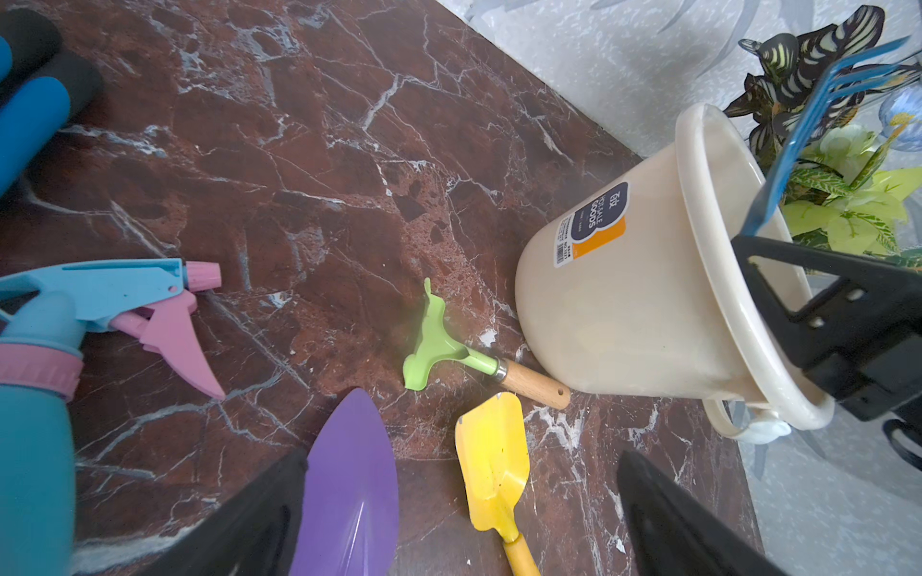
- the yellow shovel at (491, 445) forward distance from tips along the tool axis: 11 cm
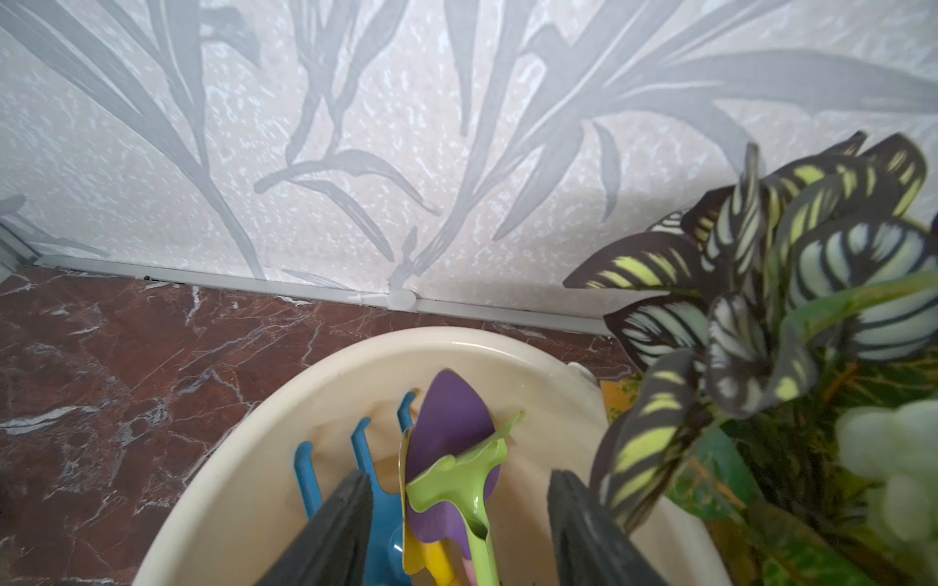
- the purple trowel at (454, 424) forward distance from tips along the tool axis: 8 cm
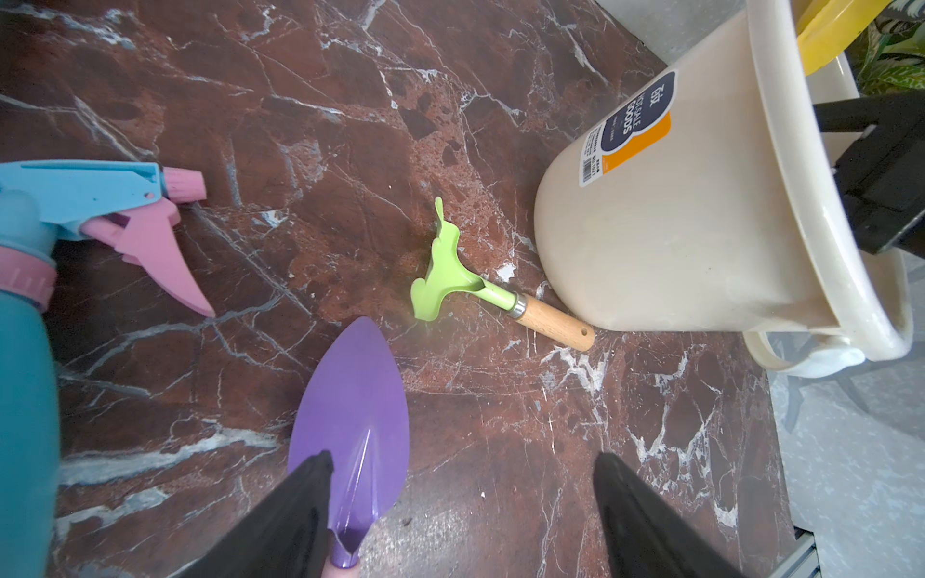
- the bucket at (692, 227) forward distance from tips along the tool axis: 11 cm
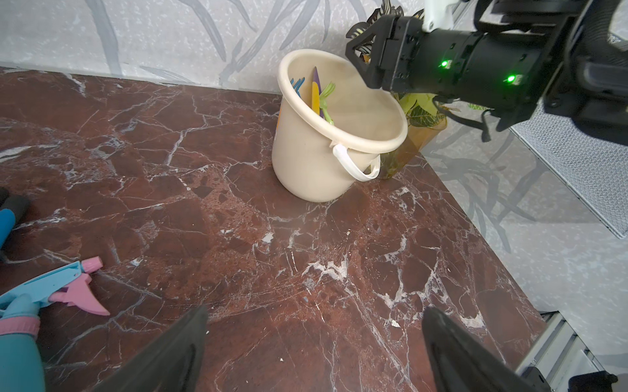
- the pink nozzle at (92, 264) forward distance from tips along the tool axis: 13 cm
